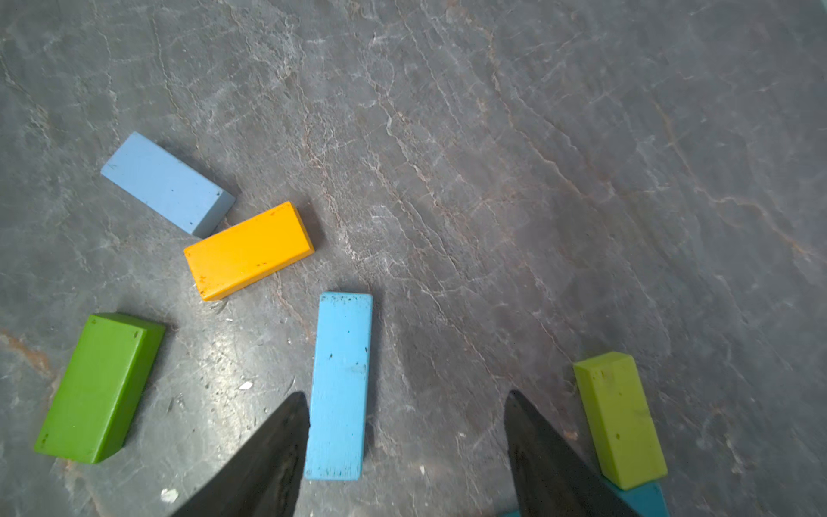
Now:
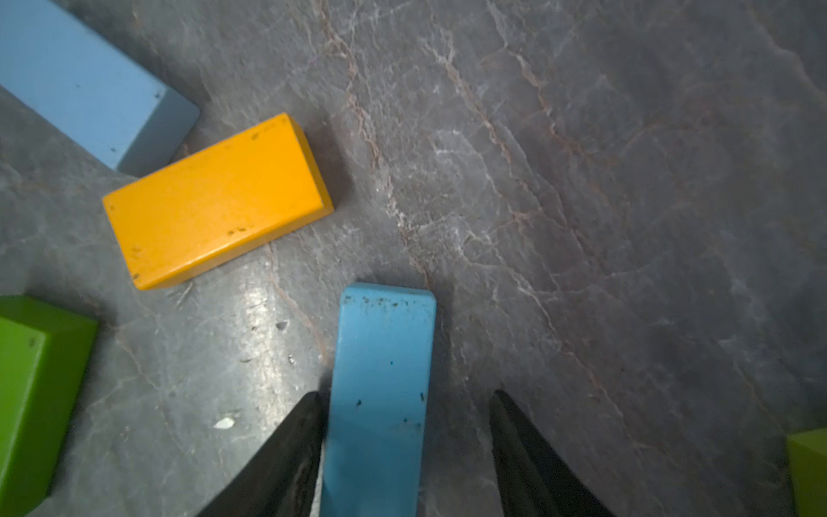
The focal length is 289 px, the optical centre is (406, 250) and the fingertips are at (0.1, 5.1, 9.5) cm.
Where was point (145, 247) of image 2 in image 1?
[208, 275]
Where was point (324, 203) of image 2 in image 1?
[310, 248]
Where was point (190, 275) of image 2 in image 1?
[229, 292]
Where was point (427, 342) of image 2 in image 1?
[368, 319]
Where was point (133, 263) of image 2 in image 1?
[200, 285]
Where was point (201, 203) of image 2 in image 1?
[240, 251]
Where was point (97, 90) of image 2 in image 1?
[183, 192]
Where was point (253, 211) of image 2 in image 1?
[270, 253]
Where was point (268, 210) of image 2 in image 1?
[278, 253]
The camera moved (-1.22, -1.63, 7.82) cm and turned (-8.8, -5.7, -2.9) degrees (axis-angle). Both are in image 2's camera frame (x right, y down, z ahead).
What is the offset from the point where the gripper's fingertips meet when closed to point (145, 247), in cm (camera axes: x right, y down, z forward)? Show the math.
In image 1: (208, 275)
Lens distortion: small
Without the rotation = (208, 275) rotated by (8.8, 5.7, 2.9) degrees = (248, 222)
Shift in x = 248 - 145 = 103 px
Pixels from centre = 248 - 406 = -158 px
Depth = (focal length · move right - pixels from centre · move ahead) / shift = (289 · (-1.22) - (-158) · 7.82) / 103 = (-352.58 - (-1235.56)) / 103 = 882.98 / 103 = 8.6 cm
Right of the camera = (x - centre x) · depth / focal length = (145 - 406) · 8.6 / 289 = -7.8 cm
Down from the camera = (y - centre y) · depth / focal length = (247 - 250) · 8.6 / 289 = -0.1 cm
From the fingertips = (right, down, depth) - fingertips = (-7.8, -0.1, 8.6) - (0.1, 5.1, 9.5) = (-7.9, -5.2, -0.9) cm
Between the fingers? no
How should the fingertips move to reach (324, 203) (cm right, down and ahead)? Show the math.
In image 1: (310, 248)
Lens distortion: small
Without the rotation = (310, 248) rotated by (8.8, 5.7, 2.9) degrees = (341, 200)
Shift in x = 341 - 324 = 17 px
Pixels from centre = 341 - 406 = -65 px
Depth = (focal length · move right - pixels from centre · move ahead) / shift = (289 · (-1.22) - (-65) · 7.82) / 17 = (-352.58 - (-508.3)) / 17 = 155.72 / 17 = 9.2 cm
Right of the camera = (x - centre x) · depth / focal length = (324 - 406) · 9.2 / 289 = -2.6 cm
Down from the camera = (y - centre y) · depth / focal length = (203 - 250) · 9.2 / 289 = -1.5 cm
From the fingertips = (right, down, depth) - fingertips = (-2.6, -1.5, 9.2) - (0.1, 5.1, 9.5) = (-2.7, -6.6, -0.3) cm
Between the fingers? no
